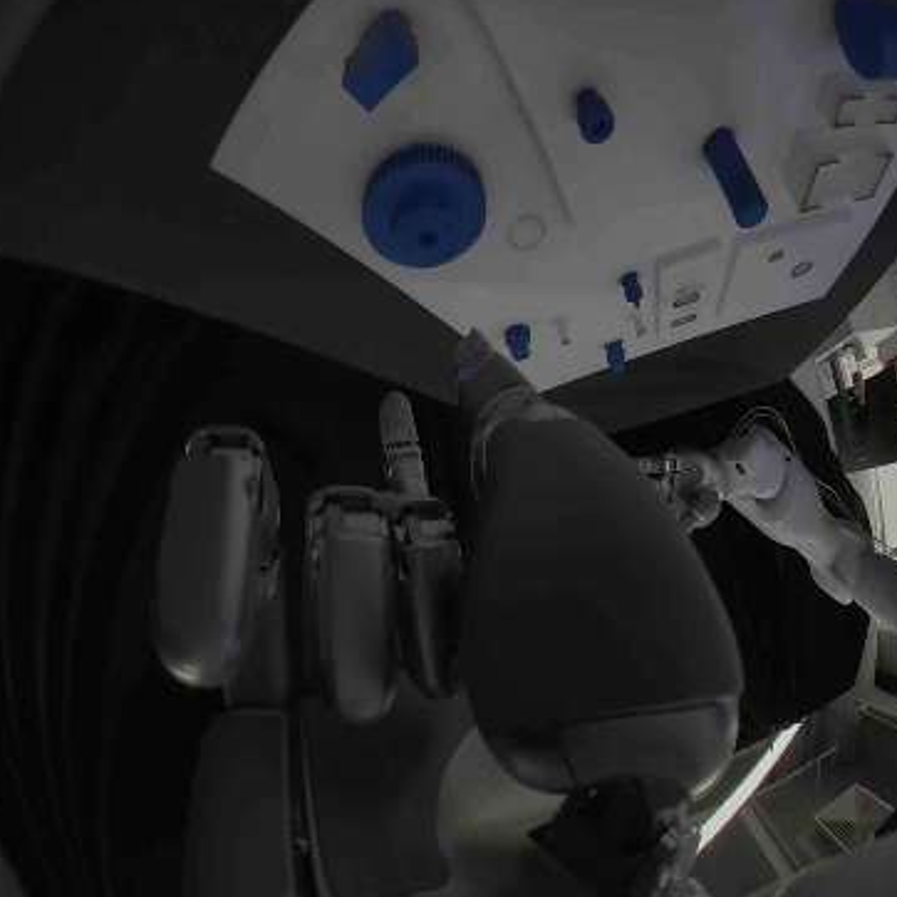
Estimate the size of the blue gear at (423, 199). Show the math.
Physical size: about 4.9 cm
Edge pixels: (423, 144), (423, 266)
Size in pixels = 266 - 144 = 122 px
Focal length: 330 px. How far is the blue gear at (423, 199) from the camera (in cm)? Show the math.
Distance from the camera = focal length * physical size / size in pixels = 330 * 4.9 / 122 = 13.3 cm
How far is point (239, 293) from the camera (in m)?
0.172
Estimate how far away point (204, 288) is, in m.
0.158
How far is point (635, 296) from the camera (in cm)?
22.0
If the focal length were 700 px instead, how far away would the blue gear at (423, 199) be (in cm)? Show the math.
Distance from the camera = focal length * physical size / size in pixels = 700 * 4.9 / 122 = 28.1 cm
